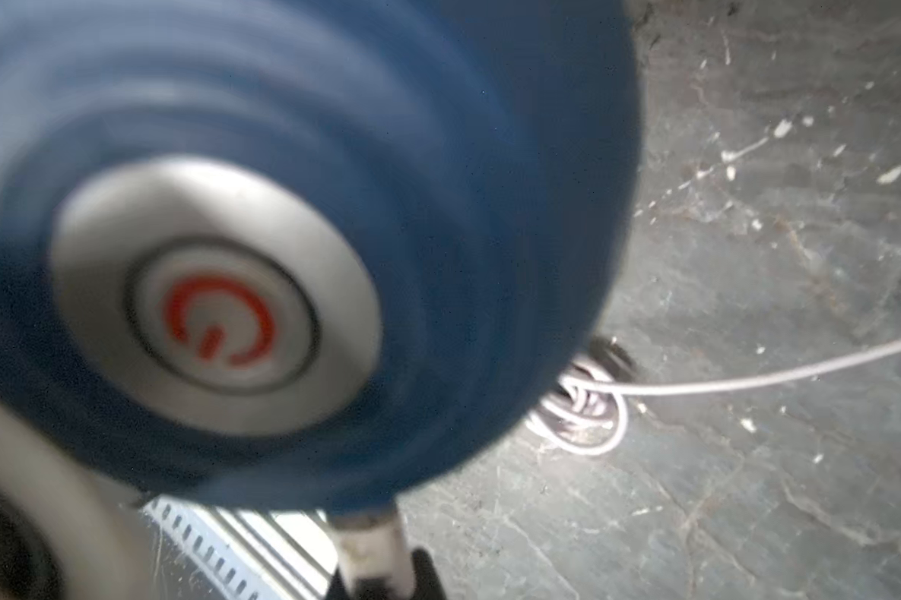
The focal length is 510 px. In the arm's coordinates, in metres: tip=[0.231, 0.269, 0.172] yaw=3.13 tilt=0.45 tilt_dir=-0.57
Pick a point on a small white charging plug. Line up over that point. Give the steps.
Small white charging plug: pixel (372, 553)
Spot straight below the gripper: (524, 317)
Gap right in the picture ≈ 0.002 m
Gap up in the picture ≈ 0.015 m, after correcting for the viewing angle (in raw pixels, the point is below the landing spot)
Picture right, in the arm's axes = (cos(yaw), sin(yaw)) = (cos(3.13), sin(3.13)) = (-1.000, 0.012)
Picture up, in the arm's axes = (-sin(yaw), cos(yaw)) = (-0.012, -1.000)
Move = gap right × picture right + gap up × picture up = 0.002 × (-1.000, 0.012) + 0.015 × (-0.012, -1.000) = (-0.002, -0.015) m
Goal = tip + move = (0.231, 0.269) + (-0.002, -0.015) = (0.229, 0.254) m
Length of the move = √((-0.002)² + (-0.015)²) = 0.015 m
Lined up to begin with (within 0.02 m)? 0.015 < 0.02, so yes
